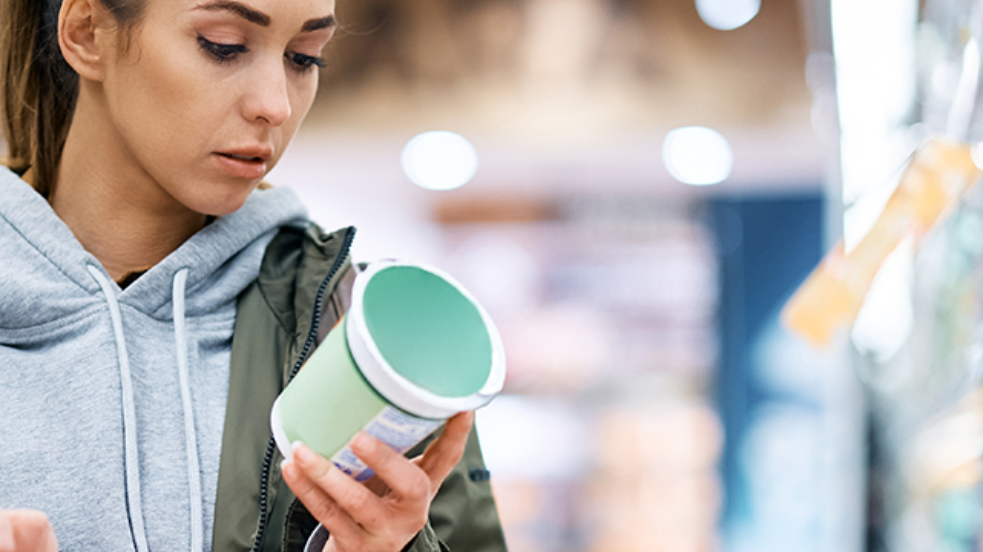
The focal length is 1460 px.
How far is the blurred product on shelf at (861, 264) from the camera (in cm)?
198.6
